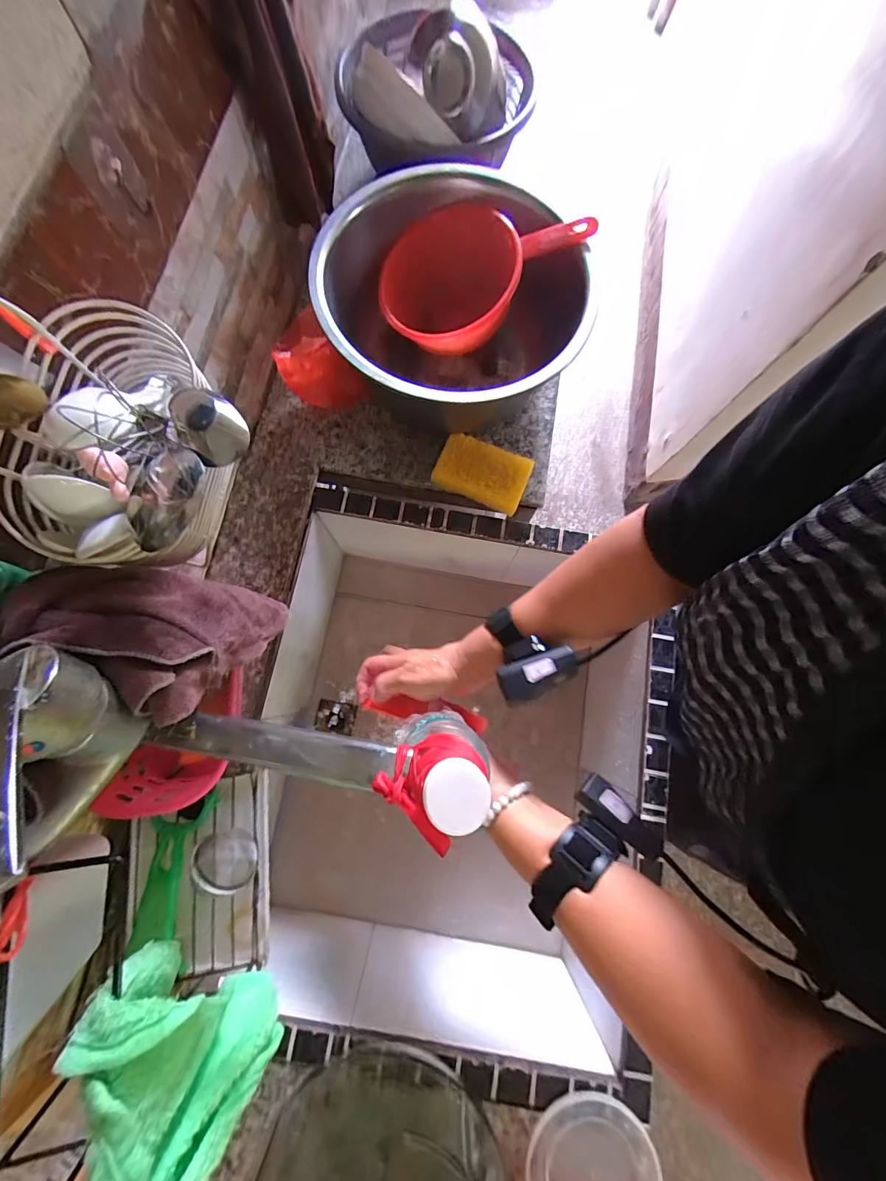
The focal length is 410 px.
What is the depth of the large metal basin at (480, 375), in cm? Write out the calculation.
Edge pixels: (364, 184), (550, 382)
Physical size: about 36.9 cm
Size in the image = sqrt((550 - 364)^2 + (382 - 184)^2) = 272 px
Distance from the camera = focal length * physical size / size in the image = 410 * 36.9 / 272 = 55.6 cm
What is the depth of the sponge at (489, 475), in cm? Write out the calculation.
Edge pixels: (438, 457), (525, 490)
Physical size: about 13.0 cm
Size in the image = sqrt((525 - 438)^2 + (490 - 457)^2) = 93 px
Distance from the camera = focal length * physical size / size in the image = 410 * 13.0 / 93 = 57.3 cm
